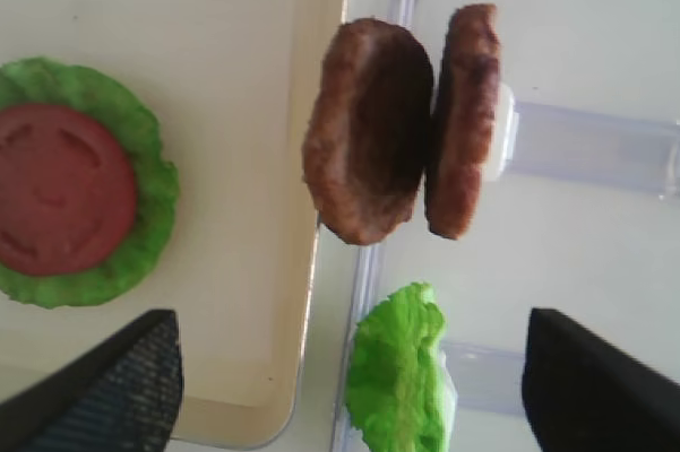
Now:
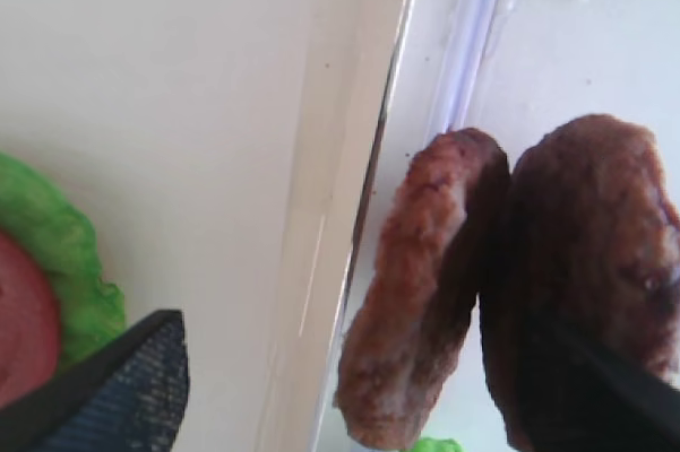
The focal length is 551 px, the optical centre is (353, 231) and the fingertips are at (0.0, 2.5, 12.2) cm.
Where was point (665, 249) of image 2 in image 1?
[479, 46]
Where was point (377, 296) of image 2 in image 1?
[321, 100]
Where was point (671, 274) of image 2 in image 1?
[481, 58]
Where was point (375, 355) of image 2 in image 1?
[321, 135]
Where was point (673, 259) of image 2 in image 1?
[484, 52]
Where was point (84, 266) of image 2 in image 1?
[151, 146]
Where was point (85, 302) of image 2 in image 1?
[152, 174]
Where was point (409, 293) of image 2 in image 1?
[338, 95]
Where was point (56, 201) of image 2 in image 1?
[133, 103]
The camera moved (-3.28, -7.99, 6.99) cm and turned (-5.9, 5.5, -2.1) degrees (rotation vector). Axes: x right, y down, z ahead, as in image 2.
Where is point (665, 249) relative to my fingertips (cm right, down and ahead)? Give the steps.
Same point in image 1: (479, 46)
Lens distortion: small
With the camera's turn undone = (479, 46) rotated by (5.9, -5.5, 2.1) degrees = (436, -12)
Shift in y = -12 - 249 = -261 px
Pixels from centre = -12 - 231 = -243 px
Depth = (focal length × move down - pixels from centre × move ahead) / shift = (551 × (-7.99) - (-243) × 6.99) / (-261) = (-4402.49 - (-1698.57)) / (-261) = -2703.92 / (-261) = 10.4 cm
Right of the camera = (x - centre x) × depth / focal length = (665 - 353) × 10.4 / 551 = 5.9 cm
Down from the camera = (y - centre y) × depth / focal length = (249 - 231) × 10.4 / 551 = 0.3 cm
From the fingertips = (right, down, depth) - fingertips = (5.9, 0.3, 10.4) - (0.0, 2.5, 12.2) = (5.9, -2.2, -1.8) cm
Is that point where the fingertips would close? no
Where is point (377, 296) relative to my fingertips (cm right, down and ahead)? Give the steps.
Same point in image 1: (321, 100)
Lens distortion: small
With the camera's turn undone = (321, 100) rotated by (5.9, -5.5, 2.1) degrees = (272, 34)
Shift in y = 34 - 296 = -262 px
Pixels from centre = 34 - 231 = -197 px
Depth = (focal length × move down - pixels from centre × move ahead) / shift = (551 × (-7.99) - (-197) × 6.99) / (-262) = (-4402.49 - (-1377.03)) / (-262) = -3025.46 / (-262) = 11.5 cm
Right of the camera = (x - centre x) × depth / focal length = (377 - 353) × 11.5 / 551 = 0.5 cm
Down from the camera = (y - centre y) × depth / focal length = (296 - 231) × 11.5 / 551 = 1.4 cm
From the fingertips = (right, down, depth) - fingertips = (0.5, 1.4, 11.5) - (0.0, 2.5, 12.2) = (0.5, -1.1, -0.7) cm
Is that point where the fingertips would close? maybe
